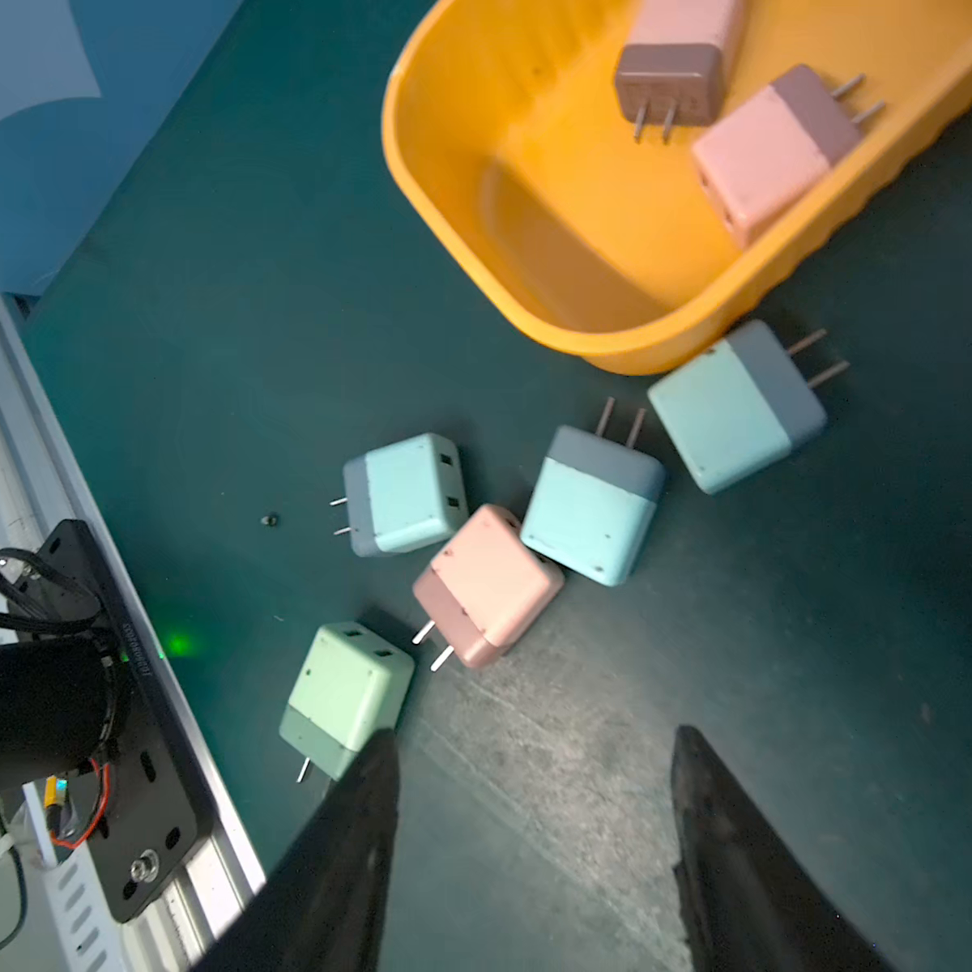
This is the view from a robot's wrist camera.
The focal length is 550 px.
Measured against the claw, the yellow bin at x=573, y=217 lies right.
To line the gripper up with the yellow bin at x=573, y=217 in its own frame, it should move 1.7 cm to the right and 7.1 cm up.
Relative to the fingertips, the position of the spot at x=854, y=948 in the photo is lower.
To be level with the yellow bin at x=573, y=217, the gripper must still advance 20.3 cm.
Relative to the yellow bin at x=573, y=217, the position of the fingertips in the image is lower.
